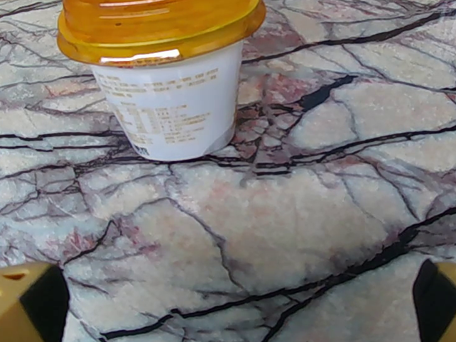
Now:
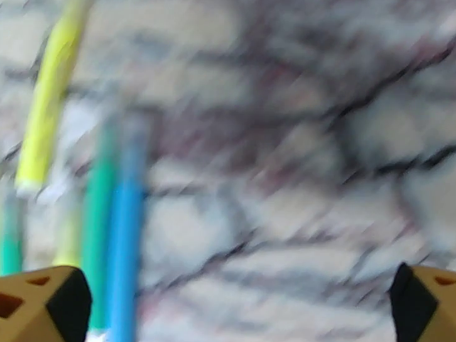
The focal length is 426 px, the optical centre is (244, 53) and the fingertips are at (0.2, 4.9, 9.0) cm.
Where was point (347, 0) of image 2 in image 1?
[9, 211]
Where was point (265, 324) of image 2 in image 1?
out of view
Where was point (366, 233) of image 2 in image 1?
out of view
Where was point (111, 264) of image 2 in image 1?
out of view
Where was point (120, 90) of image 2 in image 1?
out of view
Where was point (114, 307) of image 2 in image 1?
out of view
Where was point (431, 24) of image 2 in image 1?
[84, 215]
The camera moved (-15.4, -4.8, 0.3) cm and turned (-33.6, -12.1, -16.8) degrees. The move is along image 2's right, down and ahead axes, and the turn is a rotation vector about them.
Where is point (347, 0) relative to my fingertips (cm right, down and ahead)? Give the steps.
Same point in image 1: (9, 211)
Lens distortion: too large to triangulate
Depth by eye ≈ 23.7 cm
Right of the camera ≈ 5.9 cm
Down from the camera ≈ -3.0 cm
From the fingertips = (right, down, depth) - fingertips = (5.9, -3.0, 23.7) - (0.2, 4.9, 9.0) = (5.7, -7.9, 14.7) cm
Would the fingertips close on that exact spot? no
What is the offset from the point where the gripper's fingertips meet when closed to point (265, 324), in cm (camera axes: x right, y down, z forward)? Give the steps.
Same point in image 1: out of view, so can't triangulate
Depth by eye ≈ 18.2 cm
Right of the camera ≈ 1.1 cm
Down from the camera ≈ 13.8 cm
From the fingertips = (right, down, depth) - fingertips = (1.1, 13.8, 18.2) - (0.2, 4.9, 9.0) = (0.9, 8.9, 9.2) cm
Would the fingertips close on that exact spot? no
